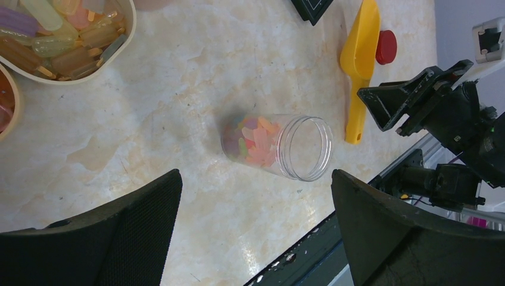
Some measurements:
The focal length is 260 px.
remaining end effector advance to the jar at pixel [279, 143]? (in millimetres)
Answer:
68 millimeters
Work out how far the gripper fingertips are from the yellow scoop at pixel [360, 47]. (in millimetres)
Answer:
363 millimeters
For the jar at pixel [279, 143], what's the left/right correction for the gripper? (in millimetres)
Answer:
right: 20 millimeters
